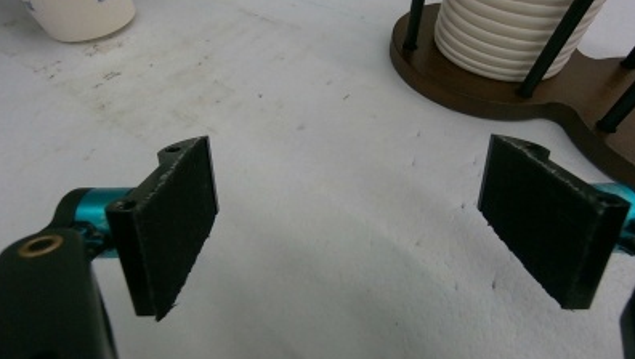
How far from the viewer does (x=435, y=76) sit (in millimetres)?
176

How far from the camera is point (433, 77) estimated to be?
0.176 metres

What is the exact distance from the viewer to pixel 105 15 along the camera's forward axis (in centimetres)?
19.9

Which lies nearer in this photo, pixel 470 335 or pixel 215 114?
pixel 470 335

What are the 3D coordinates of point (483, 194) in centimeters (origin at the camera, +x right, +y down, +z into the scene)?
(5.0, 0.5, 10.5)

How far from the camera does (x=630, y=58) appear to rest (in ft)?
0.597

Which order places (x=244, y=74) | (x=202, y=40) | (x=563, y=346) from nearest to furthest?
(x=563, y=346)
(x=244, y=74)
(x=202, y=40)

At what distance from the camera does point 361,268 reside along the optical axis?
4.83 inches

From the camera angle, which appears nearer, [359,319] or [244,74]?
[359,319]

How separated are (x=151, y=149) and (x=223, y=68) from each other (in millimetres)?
67

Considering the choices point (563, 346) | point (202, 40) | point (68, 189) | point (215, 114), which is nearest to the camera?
point (563, 346)

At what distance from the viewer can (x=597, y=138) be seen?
0.152 m

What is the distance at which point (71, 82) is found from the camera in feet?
0.599

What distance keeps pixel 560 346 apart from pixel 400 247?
0.187 ft

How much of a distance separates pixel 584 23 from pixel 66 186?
0.766 ft

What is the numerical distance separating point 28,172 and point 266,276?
112mm

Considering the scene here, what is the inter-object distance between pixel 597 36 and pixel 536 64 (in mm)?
111

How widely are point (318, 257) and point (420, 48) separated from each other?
132 millimetres

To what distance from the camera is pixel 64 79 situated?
0.605 ft

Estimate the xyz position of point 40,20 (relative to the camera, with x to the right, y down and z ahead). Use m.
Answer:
(-0.156, -0.090, 0.194)

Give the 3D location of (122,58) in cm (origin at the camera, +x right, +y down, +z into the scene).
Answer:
(-11.2, -6.9, 19.8)

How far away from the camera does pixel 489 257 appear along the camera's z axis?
0.415ft

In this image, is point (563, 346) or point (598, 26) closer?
point (563, 346)
